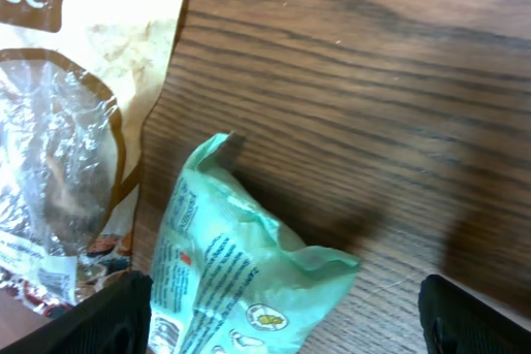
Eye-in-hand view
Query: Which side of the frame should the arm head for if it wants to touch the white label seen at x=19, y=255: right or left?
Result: Left
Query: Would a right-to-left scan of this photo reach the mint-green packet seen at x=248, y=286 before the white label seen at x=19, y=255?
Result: Yes
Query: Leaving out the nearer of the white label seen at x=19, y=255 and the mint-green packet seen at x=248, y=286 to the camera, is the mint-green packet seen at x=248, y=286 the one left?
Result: No
